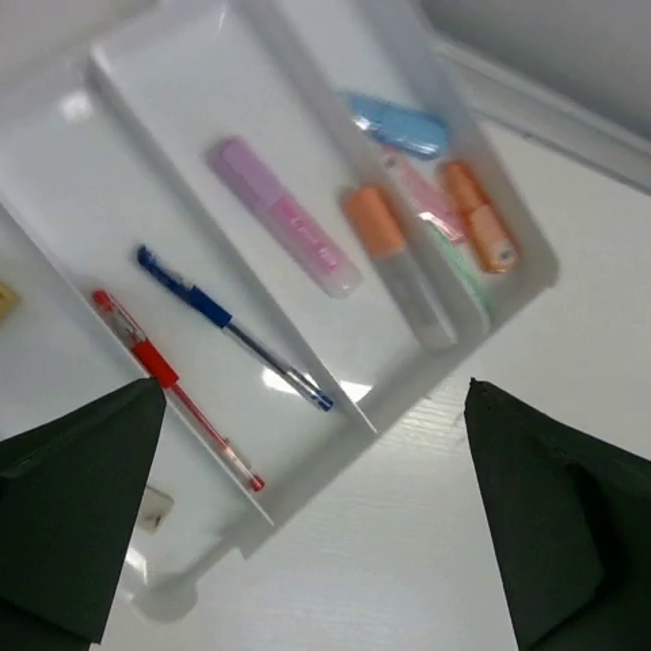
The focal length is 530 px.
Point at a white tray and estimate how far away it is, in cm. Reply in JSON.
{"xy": [88, 152], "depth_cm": 29.4}
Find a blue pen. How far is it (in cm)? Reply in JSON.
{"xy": [172, 281], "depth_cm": 30.7}
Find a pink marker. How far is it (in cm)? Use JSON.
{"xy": [236, 163], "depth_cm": 31.2}
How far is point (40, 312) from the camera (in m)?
0.29
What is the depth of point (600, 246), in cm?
42.5
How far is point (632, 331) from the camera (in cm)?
43.7
